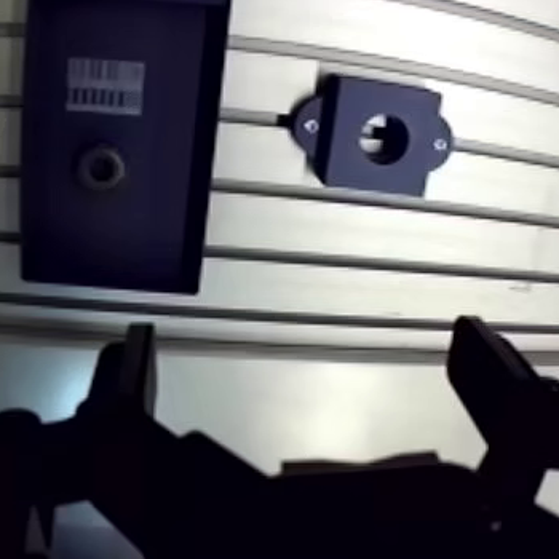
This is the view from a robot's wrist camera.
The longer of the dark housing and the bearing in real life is the dark housing.
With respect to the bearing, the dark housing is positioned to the right in the frame.
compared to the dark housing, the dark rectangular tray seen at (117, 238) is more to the left in this shot.
